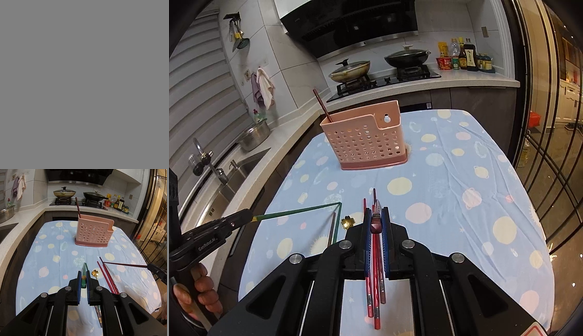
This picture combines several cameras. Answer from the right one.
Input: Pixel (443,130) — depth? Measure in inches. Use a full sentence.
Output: From where the picture was taken, pixel (443,130) is about 18.2 inches away.
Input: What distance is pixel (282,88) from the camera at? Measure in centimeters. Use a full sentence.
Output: Pixel (282,88) sits 80.0 centimeters from the camera.
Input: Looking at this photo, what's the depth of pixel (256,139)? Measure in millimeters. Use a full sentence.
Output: The z-distance from the camera to pixel (256,139) is 789 millimeters.
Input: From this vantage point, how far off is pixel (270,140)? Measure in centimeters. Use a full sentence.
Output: Relative to the camera, pixel (270,140) sits at a depth of 76.4 centimeters.
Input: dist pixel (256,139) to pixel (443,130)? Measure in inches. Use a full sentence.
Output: The distance from pixel (256,139) to pixel (443,130) is 40.5 inches.
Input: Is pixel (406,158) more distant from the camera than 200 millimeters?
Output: Yes
